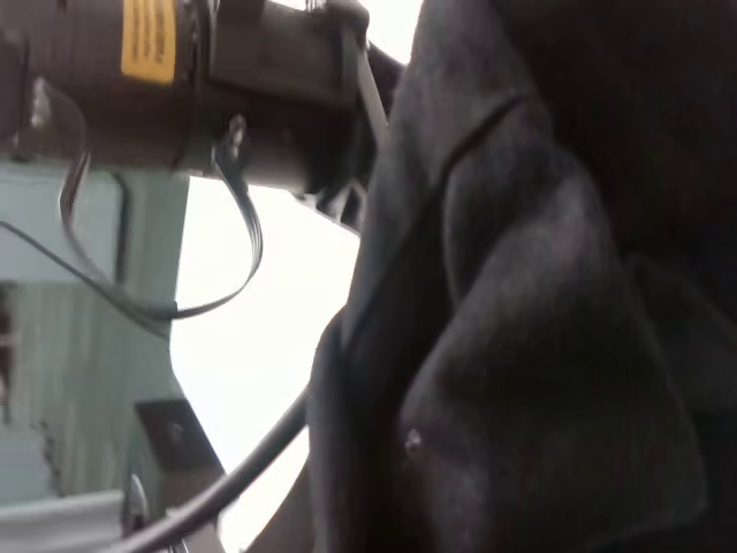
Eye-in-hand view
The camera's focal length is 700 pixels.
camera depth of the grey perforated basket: Not visible.
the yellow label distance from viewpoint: 205 mm.
